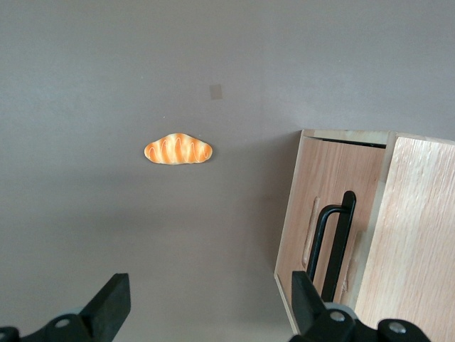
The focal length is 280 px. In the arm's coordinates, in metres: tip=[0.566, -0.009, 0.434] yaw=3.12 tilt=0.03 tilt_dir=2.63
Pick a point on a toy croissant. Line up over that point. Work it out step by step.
Toy croissant: pixel (175, 149)
Spot straight below the gripper: (217, 162)
Gap right in the image ≈ -0.082 m
Gap up in the image ≈ 0.034 m
Image right, in the arm's axes = (cos(yaw), sin(yaw)) = (cos(3.12), sin(3.12)) = (-1.000, 0.022)
Image up, in the arm's axes = (-sin(yaw), cos(yaw)) = (-0.022, -1.000)
Move = gap right × image right + gap up × image up = -0.082 × (-1.000, 0.022) + 0.034 × (-0.022, -1.000) = (0.081, -0.036) m
Goal = tip + move = (0.566, -0.009) + (0.081, -0.036) = (0.647, -0.045) m
Distance to move = √(0.081² + (-0.036)²) = 0.089 m
Lined up before the move (within 0.02 m)? 0.089 ≥ 0.02, so no
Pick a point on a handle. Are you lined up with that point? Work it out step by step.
Handle: pixel (346, 208)
Spot straight below the gripper: (217, 162)
Gap right in the image ≈ 0.163 m
Gap up in the image ≈ -0.022 m
Image right, in the arm's axes = (cos(yaw), sin(yaw)) = (cos(3.12), sin(3.12)) = (-1.000, 0.022)
Image up, in the arm's axes = (-sin(yaw), cos(yaw)) = (-0.022, -1.000)
Move = gap right × image right + gap up × image up = 0.163 × (-1.000, 0.022) + (-0.022) × (-0.022, -1.000) = (-0.163, 0.026) m
Goal = tip + move = (0.566, -0.009) + (-0.163, 0.026) = (0.403, 0.017) m
Distance to move = √((-0.163)² + 0.026²) = 0.165 m
Lined up (within 0.02 m)? 0.165 ≥ 0.02, so no
